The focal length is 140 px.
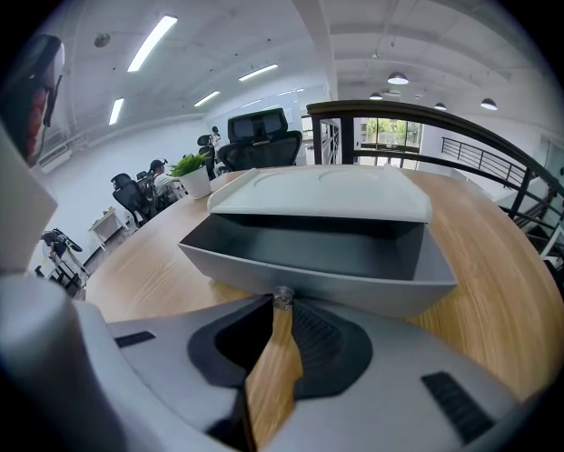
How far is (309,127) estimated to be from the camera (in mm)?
4308

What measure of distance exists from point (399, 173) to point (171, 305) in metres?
0.348

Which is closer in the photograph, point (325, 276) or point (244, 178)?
point (325, 276)

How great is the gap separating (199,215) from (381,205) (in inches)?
15.35

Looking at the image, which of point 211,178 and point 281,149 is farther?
point 211,178

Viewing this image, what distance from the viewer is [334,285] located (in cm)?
9.6

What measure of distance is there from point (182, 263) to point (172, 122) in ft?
20.449

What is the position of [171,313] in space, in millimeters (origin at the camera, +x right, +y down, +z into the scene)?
(-141, 111, 127)

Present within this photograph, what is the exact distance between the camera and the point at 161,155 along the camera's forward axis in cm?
341.8

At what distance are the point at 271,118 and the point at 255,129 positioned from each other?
101 mm

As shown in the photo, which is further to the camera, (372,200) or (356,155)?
(356,155)

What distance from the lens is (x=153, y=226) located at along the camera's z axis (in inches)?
14.11

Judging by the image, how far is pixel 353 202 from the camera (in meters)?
0.124

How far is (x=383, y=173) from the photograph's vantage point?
17.3cm

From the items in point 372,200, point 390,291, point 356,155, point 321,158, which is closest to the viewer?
point 390,291

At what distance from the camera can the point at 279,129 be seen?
69.9cm

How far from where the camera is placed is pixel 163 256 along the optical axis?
8.80 inches

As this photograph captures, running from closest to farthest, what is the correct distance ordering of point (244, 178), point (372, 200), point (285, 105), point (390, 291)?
point (390, 291) → point (372, 200) → point (244, 178) → point (285, 105)

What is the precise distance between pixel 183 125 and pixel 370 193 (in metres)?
6.502

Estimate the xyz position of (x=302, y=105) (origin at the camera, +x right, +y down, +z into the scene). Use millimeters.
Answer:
(723, -4119, 3774)

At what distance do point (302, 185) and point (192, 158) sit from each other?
411 mm

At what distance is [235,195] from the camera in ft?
0.616

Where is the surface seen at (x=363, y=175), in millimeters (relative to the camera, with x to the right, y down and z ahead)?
(118, -74, 175)
